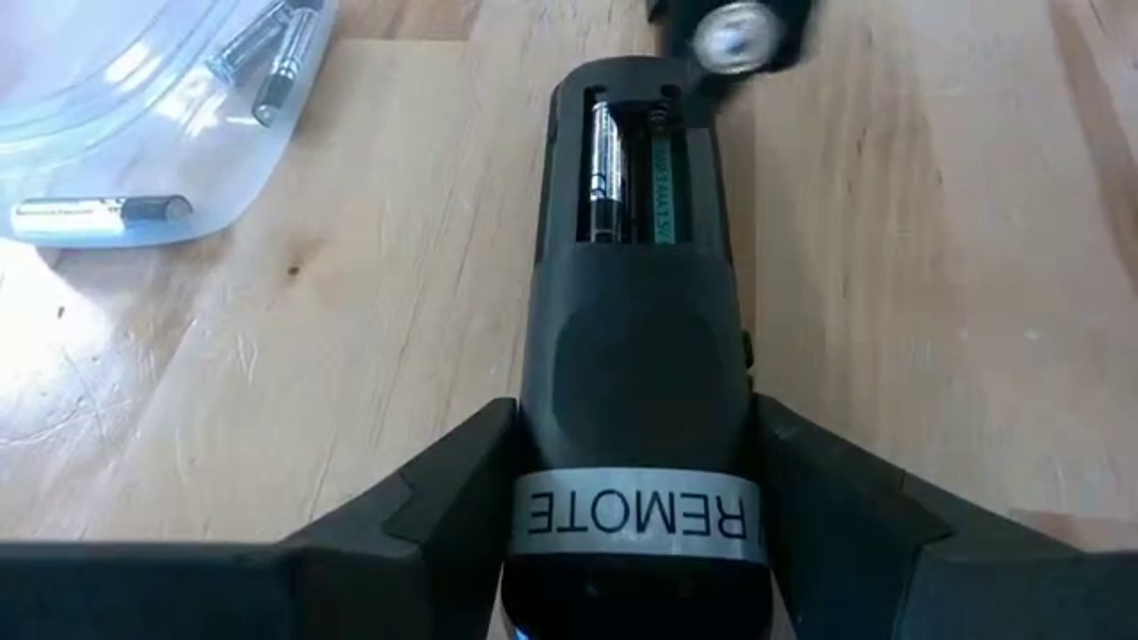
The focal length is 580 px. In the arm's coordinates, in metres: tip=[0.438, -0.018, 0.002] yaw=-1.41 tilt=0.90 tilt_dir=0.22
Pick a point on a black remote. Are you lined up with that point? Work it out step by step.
Black remote: at (639, 338)
Where the gripper would land if it went straight down: (626, 425)
Gap right in the picture ≈ 0.003 m
Gap up in the picture ≈ 0.009 m
Picture right, in the arm's axes = (cos(yaw), sin(yaw)) = (cos(-1.41), sin(-1.41)) = (0.160, -0.987)
Picture up, in the arm's axes = (-sin(yaw), cos(yaw)) = (0.987, 0.160)
Move = gap right × picture right + gap up × picture up = 0.003 × (0.160, -0.987) + 0.009 × (0.987, 0.160) = (0.009, -0.002) m
New position = tip + move = (0.438, -0.018) + (0.009, -0.002) = (0.447, -0.020) m
Distance to move = √(0.009² + (-0.002)²) = 0.009 m
Lined up (within 0.02 m)? 0.009 < 0.02, so yes
